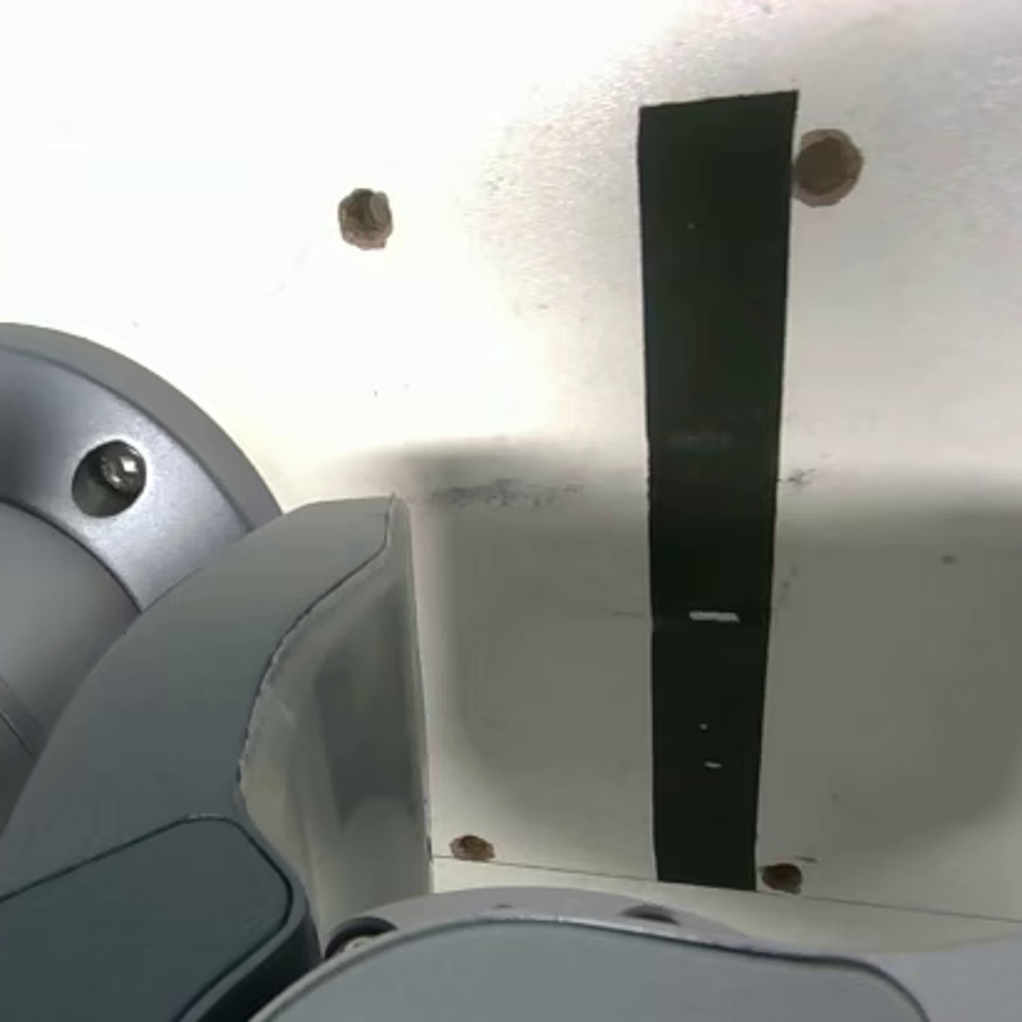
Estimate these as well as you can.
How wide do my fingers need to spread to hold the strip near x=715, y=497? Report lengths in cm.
2.0
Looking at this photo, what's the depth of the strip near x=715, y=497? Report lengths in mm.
155
